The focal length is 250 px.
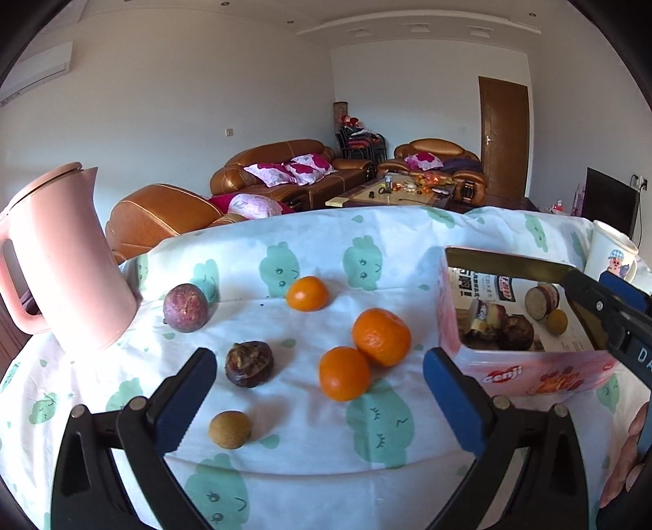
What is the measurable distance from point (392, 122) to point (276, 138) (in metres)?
2.098

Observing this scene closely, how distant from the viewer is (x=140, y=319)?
25.1 cm

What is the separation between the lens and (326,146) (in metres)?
3.624

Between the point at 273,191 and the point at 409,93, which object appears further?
the point at 409,93

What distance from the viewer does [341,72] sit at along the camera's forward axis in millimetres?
3417

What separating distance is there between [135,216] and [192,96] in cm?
176.8

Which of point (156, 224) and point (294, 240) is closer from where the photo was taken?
point (294, 240)

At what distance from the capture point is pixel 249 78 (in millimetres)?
2243

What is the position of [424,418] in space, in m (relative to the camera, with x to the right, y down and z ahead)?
(0.071, 0.094, 0.139)

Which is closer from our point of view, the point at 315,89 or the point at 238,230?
the point at 238,230

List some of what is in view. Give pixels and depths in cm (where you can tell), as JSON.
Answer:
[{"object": "small tan fruit", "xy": [229, 429], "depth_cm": 12.6}, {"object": "purple passion fruit", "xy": [186, 308], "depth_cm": 20.8}, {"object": "pink jug", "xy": [65, 265]}, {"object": "dark wrinkled fruit", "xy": [250, 364], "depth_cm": 17.1}, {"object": "pink tin", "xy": [530, 373]}]

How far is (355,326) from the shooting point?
0.588ft

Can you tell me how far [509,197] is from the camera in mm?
3196

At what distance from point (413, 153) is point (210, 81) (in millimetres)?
3026

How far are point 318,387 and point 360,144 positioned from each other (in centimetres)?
406.9

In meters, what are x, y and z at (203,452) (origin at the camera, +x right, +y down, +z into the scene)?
(-0.078, 0.119, 0.126)

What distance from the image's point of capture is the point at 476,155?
123.75 inches

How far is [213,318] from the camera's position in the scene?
0.251 m
